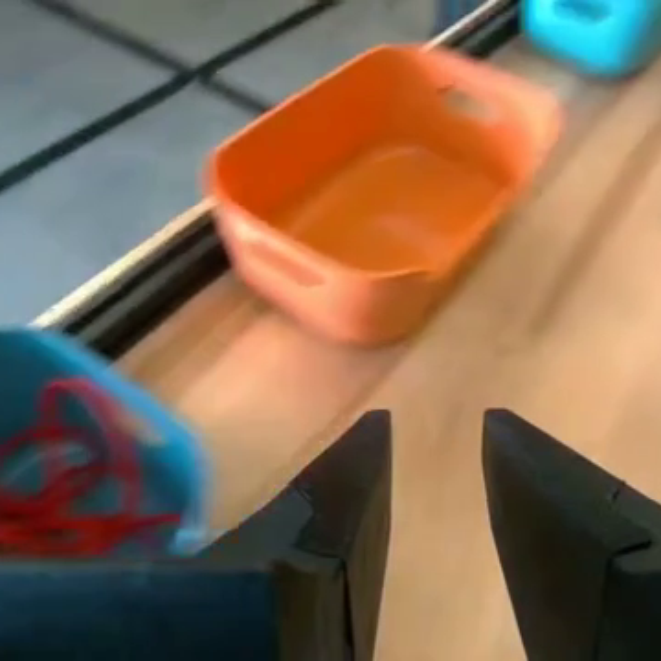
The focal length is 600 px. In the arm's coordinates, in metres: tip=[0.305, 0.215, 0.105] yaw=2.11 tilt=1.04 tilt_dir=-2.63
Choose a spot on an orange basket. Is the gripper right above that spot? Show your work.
Orange basket: at (368, 182)
Where the gripper would land: (408, 611)
Gap right in the image: about -0.018 m
Gap up in the image: about 0.213 m
Image right, in the arm's axes = (cos(yaw), sin(yaw)) = (cos(2.11), sin(2.11)) = (-0.513, 0.858)
Image up, in the arm's axes = (-sin(yaw), cos(yaw)) = (-0.858, -0.513)
Move = gap right * image right + gap up * image up = -0.018 * (-0.513, 0.858) + 0.213 * (-0.858, -0.513) = (-0.174, -0.125) m
Goal = tip + move = (0.305, 0.215) + (-0.174, -0.125) = (0.131, 0.090) m
Distance to move = sqrt((-0.174)^2 + (-0.125)^2) = 0.214 m
Lined up (within 0.02 m)? 0.214 >= 0.02, so no
